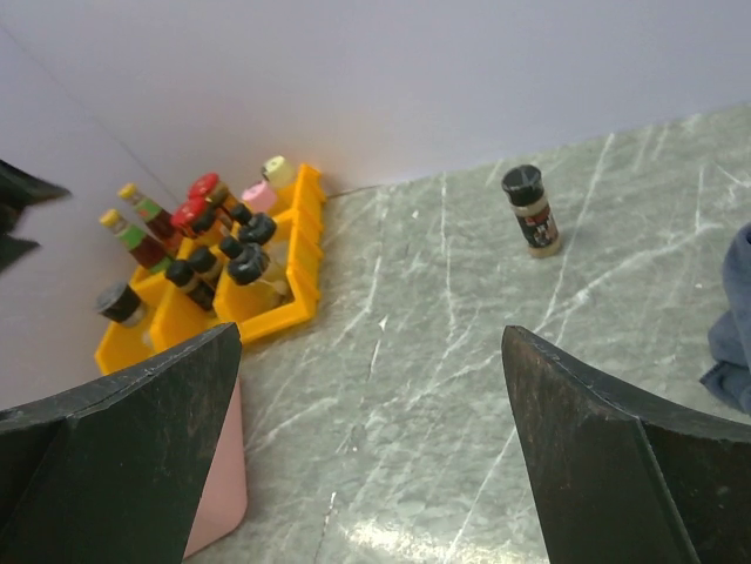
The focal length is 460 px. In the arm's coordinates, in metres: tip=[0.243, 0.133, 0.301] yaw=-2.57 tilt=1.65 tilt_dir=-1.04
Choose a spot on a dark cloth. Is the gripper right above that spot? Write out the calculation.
Dark cloth: at (729, 378)
Where the gripper would land: (566, 560)
Offset right in the image ≈ 0.156 m
Offset up in the image ≈ 0.107 m
Image right, in the arm's axes = (cos(yaw), sin(yaw)) = (cos(-2.57), sin(-2.57)) = (-0.841, -0.541)
Image up, in the arm's axes = (-sin(yaw), cos(yaw)) = (0.541, -0.841)
Move = offset right · image right + offset up · image up = 0.156 · (-0.841, -0.541) + 0.107 · (0.541, -0.841) = (-0.073, -0.174) m
Target = tip + move = (0.243, 0.133) + (-0.073, -0.174) = (0.170, -0.041) m
Distance to move = √((-0.073)² + (-0.174)²) = 0.189 m
Lined up (within 0.02 m)? 0.189 ≥ 0.02, so no
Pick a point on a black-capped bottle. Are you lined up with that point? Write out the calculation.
Black-capped bottle: at (522, 181)
Where the gripper would land: (566, 560)
Offset right in the image ≈ 0.061 m, ignoring height (the point only appears left of the landing spot because of the viewpoint)
Offset up in the image ≈ 0.310 m
Image right, in the arm's axes = (cos(yaw), sin(yaw)) = (cos(-2.57), sin(-2.57)) = (-0.841, -0.541)
Image up, in the arm's axes = (-sin(yaw), cos(yaw)) = (0.541, -0.841)
Move = offset right · image right + offset up · image up = 0.061 · (-0.841, -0.541) + 0.310 · (0.541, -0.841) = (0.116, -0.294) m
Target = tip + move = (0.243, 0.133) + (0.116, -0.294) = (0.359, -0.161) m
Distance to move = √(0.116² + (-0.294)²) = 0.316 m
Lined up (within 0.02 m)? 0.316 ≥ 0.02, so no
